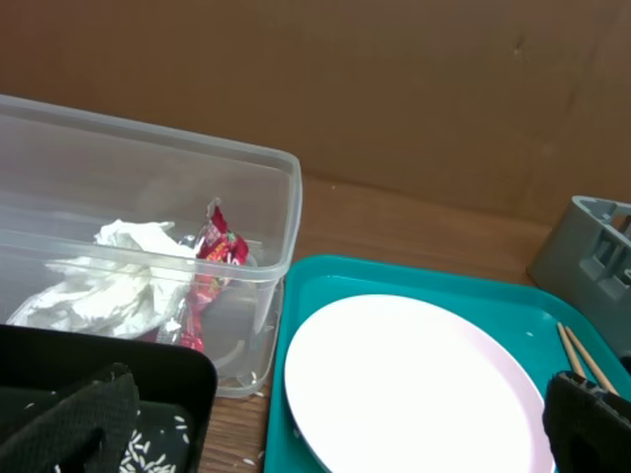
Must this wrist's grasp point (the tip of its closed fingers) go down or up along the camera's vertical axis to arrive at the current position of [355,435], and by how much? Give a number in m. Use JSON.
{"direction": "down", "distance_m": 0.090}

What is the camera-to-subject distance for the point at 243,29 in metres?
0.530

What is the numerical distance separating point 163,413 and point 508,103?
1.750ft

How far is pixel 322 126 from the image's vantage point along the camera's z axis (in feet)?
1.916

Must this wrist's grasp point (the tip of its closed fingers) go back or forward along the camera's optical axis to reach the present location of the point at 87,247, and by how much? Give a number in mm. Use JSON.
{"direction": "forward", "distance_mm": 132}

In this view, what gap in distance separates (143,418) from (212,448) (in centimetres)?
4.4

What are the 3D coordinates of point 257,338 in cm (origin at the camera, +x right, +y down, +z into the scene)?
(-3.6, 6.4, 27.0)

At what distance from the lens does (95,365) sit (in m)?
0.254

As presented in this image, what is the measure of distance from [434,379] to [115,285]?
0.235m

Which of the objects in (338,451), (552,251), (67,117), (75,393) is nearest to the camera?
(75,393)

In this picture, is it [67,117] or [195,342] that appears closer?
[195,342]

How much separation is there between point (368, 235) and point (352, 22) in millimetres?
260

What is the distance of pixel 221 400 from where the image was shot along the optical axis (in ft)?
0.916

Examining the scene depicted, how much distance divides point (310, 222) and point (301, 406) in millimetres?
271

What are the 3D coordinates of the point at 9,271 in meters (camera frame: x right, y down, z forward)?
(-0.177, 0.020, 0.258)

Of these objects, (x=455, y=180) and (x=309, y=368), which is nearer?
(x=309, y=368)

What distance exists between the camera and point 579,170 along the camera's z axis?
0.590m

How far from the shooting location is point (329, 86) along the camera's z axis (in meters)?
0.556

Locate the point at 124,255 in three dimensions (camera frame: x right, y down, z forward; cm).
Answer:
(-10.0, 1.0, 23.0)

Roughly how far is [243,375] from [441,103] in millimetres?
437

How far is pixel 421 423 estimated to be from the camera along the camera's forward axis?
28.1 centimetres

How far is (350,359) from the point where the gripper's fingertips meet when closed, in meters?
0.231

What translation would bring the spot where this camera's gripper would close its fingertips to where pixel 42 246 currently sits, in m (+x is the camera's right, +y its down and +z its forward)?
(-0.143, -0.029, 0.129)

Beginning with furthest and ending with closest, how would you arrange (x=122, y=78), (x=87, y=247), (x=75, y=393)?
(x=122, y=78), (x=87, y=247), (x=75, y=393)

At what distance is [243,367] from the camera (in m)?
0.285

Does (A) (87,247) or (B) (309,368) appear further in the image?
(B) (309,368)

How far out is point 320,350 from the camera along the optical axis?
1.016ft
